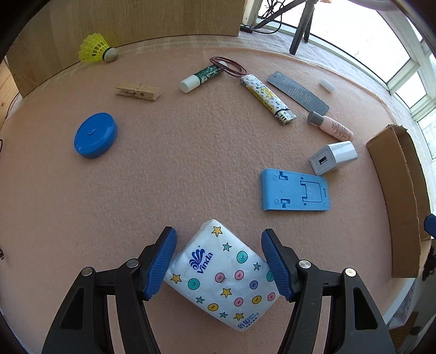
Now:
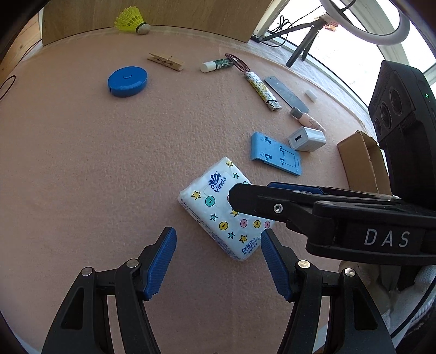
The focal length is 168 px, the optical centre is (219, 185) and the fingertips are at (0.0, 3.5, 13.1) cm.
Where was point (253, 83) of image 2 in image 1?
[254, 90]
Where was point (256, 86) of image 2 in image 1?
[258, 93]
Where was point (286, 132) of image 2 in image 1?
[306, 150]
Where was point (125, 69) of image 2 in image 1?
[89, 121]
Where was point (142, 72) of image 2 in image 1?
[107, 119]
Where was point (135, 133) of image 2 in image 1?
[114, 207]
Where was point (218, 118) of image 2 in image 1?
[212, 159]
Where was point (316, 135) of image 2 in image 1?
[344, 151]
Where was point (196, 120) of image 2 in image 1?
[182, 171]
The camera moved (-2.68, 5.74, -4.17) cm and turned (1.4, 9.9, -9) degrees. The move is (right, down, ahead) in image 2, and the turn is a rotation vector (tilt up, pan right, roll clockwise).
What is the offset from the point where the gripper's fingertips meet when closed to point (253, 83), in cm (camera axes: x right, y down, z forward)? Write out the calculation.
Same point in image 1: (254, 90)
Lens distortion: too large to triangulate
Depth by eye ~ 22.3 cm
Right of the camera ~ 5.4 cm
Down from the camera ~ -15.9 cm
Offset = (right, down, depth) - fingertips = (5.4, -15.9, 22.3) - (0.0, 3.5, 13.1) = (5.4, -19.4, 9.2) cm
Is that point where the fingertips would close? no
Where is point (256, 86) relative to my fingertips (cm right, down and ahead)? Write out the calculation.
Same point in image 1: (258, 93)
Lens distortion: too large to triangulate
Depth by eye ~ 22.2 cm
Right of the camera ~ 5.8 cm
Down from the camera ~ -15.4 cm
Offset = (right, down, depth) - fingertips = (5.8, -15.4, 22.2) - (0.0, 3.5, 13.1) = (5.8, -18.9, 9.1) cm
Is that point where the fingertips would close? no
